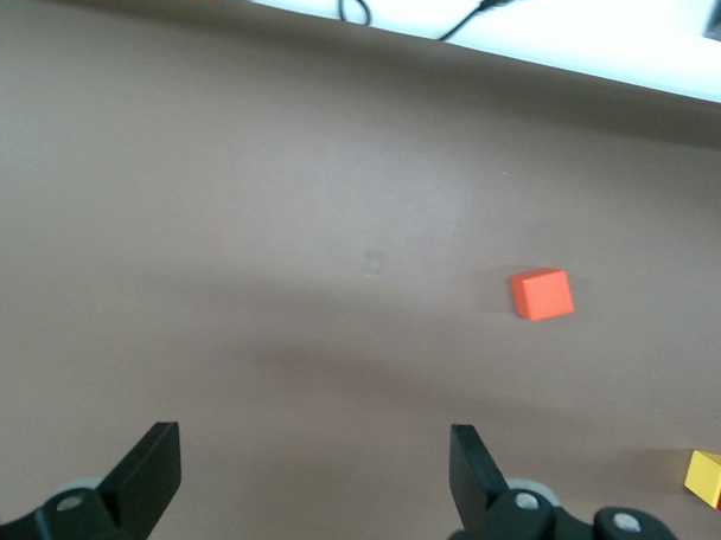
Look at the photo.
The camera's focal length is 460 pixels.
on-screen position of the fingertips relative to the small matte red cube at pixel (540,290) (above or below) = below
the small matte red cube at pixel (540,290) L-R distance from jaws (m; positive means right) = 0.230
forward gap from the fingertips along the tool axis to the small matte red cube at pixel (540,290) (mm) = 355
